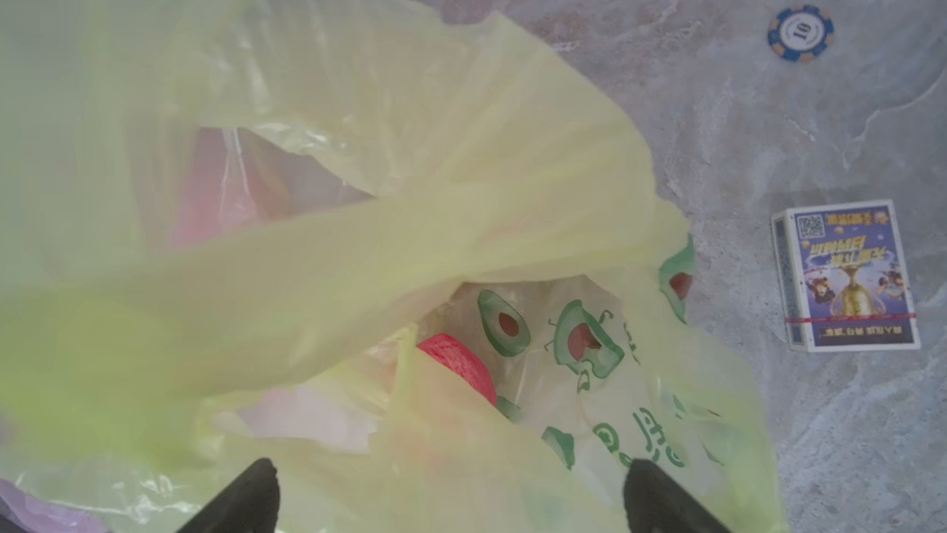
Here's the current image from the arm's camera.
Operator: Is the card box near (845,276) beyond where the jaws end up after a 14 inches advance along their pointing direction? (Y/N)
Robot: N
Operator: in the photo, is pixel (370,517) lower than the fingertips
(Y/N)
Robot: Y
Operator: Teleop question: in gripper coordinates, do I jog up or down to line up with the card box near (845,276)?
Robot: down
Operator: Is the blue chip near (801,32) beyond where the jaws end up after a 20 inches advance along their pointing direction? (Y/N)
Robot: N
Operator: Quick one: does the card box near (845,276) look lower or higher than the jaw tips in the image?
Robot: higher
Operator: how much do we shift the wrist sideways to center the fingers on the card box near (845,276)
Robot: 10.1 inches to the right
